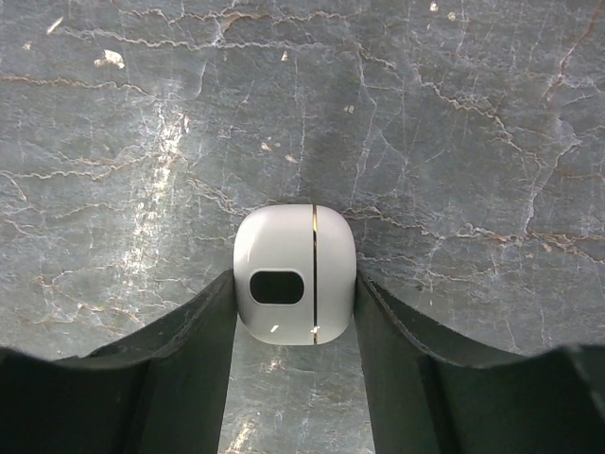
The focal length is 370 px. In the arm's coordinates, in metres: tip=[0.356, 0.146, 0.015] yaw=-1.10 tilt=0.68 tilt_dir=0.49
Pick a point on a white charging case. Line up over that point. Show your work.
White charging case: pixel (295, 267)
Spot straight below the gripper: (296, 279)
Error right in the image ≈ 0.001 m
Error up in the image ≈ 0.010 m
Image right, in the arm's axes = (cos(yaw), sin(yaw)) = (cos(-1.10), sin(-1.10)) = (0.454, -0.891)
Image up, in the arm's axes = (-sin(yaw), cos(yaw)) = (0.891, 0.454)
Move = error right × image right + error up × image up = 0.001 × (0.454, -0.891) + 0.010 × (0.891, 0.454) = (0.009, 0.004) m
Goal = tip + move = (0.356, 0.146) + (0.009, 0.004) = (0.365, 0.150) m
Distance to move = √(0.009² + 0.004²) = 0.010 m
Lined up to begin with (within 0.02 m)? 0.010 < 0.02, so yes
